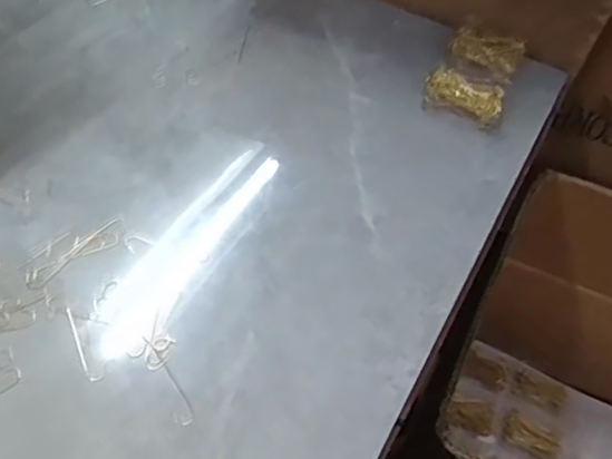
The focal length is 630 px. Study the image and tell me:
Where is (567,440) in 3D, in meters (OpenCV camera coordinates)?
(0.363, 0.292, 0.870)

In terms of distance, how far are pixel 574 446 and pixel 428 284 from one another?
553 millimetres

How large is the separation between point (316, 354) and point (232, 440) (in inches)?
3.11

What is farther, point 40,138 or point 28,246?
point 40,138

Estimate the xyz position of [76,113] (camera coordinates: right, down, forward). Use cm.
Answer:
(-20.2, -10.2, 55.2)

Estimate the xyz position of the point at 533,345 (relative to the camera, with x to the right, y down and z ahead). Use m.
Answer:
(0.324, 0.166, 0.895)

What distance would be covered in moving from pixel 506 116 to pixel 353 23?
19.1cm

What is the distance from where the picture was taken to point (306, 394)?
41.2cm

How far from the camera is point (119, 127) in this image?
54.5cm

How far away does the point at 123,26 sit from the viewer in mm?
634

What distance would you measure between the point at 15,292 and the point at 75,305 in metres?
0.043

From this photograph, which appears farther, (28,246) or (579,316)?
(579,316)

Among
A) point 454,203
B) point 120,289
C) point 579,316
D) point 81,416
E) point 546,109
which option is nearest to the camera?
point 81,416

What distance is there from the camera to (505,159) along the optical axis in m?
0.557

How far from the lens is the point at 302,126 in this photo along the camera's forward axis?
0.553 metres

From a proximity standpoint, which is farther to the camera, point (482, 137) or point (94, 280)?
point (482, 137)

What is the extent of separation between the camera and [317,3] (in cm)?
68.9

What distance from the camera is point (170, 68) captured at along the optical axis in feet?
1.957

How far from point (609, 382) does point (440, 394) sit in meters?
0.501

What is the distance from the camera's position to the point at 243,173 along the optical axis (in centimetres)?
51.8

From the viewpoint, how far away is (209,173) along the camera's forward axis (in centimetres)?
51.9

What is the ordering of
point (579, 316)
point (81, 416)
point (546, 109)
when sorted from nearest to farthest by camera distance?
1. point (81, 416)
2. point (546, 109)
3. point (579, 316)

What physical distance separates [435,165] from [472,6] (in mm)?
376
